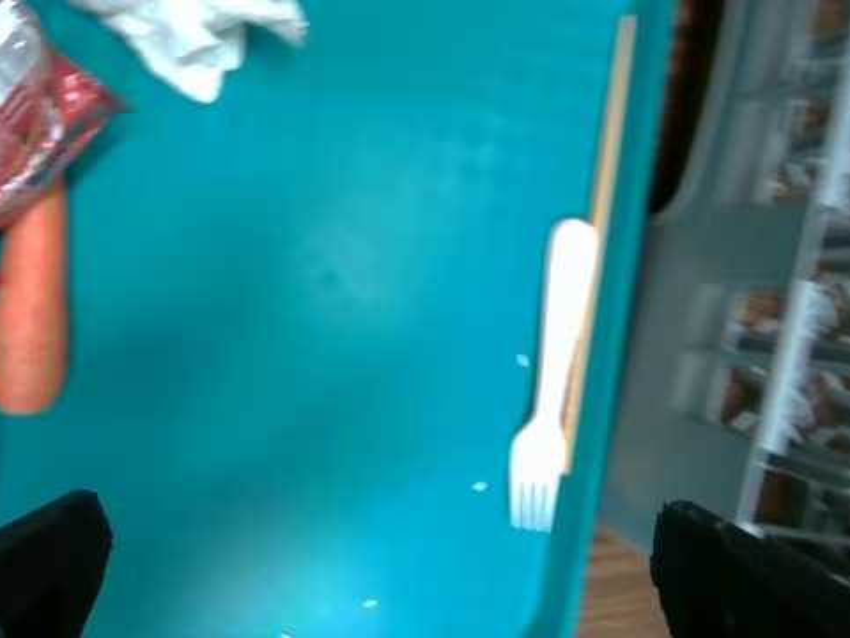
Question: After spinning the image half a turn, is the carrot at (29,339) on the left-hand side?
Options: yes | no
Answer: no

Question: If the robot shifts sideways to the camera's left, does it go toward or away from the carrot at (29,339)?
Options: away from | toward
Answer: toward

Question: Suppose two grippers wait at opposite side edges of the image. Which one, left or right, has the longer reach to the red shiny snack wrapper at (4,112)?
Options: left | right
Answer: right

